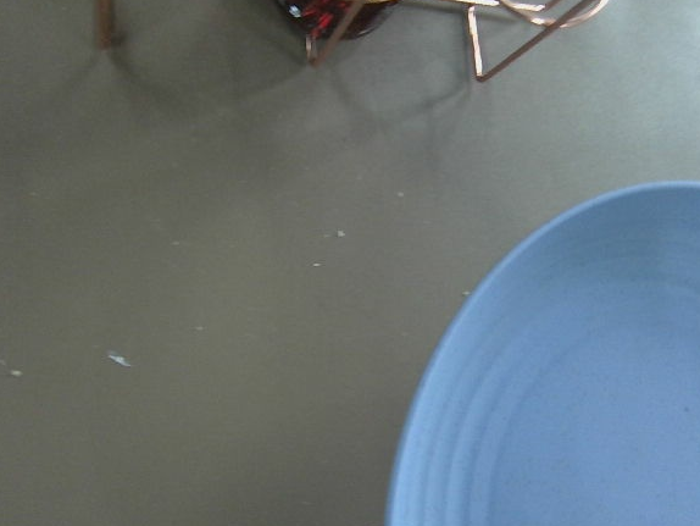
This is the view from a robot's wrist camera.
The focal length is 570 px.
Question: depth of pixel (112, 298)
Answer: About 22.2 cm.

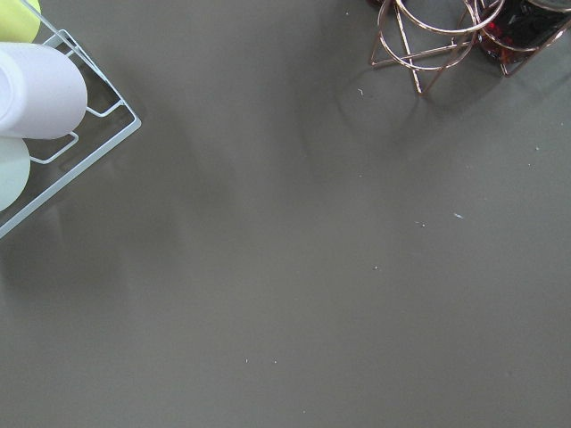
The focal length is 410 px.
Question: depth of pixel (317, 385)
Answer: About 38.7 cm.

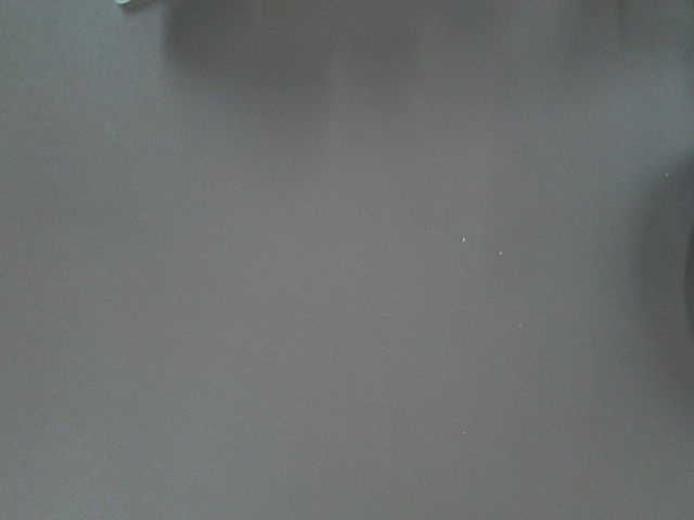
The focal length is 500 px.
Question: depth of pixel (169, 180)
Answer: About 35.3 cm.

